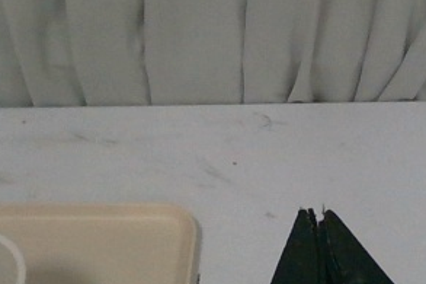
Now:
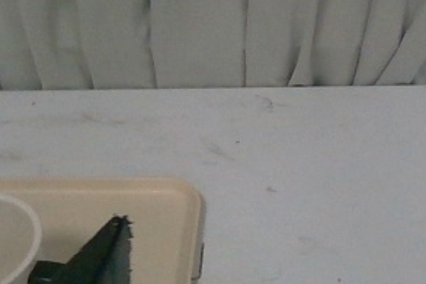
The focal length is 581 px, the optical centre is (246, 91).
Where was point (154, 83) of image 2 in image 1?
[149, 100]
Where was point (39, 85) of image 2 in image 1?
[30, 102]
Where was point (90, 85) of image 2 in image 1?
[83, 102]
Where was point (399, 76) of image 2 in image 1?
[401, 92]
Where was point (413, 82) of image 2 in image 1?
[416, 98]
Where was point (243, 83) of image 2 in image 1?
[241, 100]
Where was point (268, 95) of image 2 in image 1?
[266, 112]
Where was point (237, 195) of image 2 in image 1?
[235, 222]
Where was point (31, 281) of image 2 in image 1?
out of view
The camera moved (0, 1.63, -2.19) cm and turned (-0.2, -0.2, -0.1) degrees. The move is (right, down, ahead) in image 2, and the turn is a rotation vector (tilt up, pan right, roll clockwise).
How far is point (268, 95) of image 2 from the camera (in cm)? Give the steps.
In image 1: (266, 112)
Lens distortion: small
With the camera's turn undone = (266, 112) rotated by (0.2, 0.2, 0.1) degrees = (268, 110)
Shift in y = 110 - 95 = 15 px
Pixels from centre = 110 - 91 = 19 px
Depth = (focal length · move down - pixels from centre · move ahead) / shift = (581 · 1.63 - 19 · (-2.19)) / 15 = (947.03 - (-41.61)) / 15 = 988.64 / 15 = 65.9 cm
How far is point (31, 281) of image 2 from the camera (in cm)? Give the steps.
In image 1: out of view, so can't triangulate
Estimated depth ≈ 32.1 cm
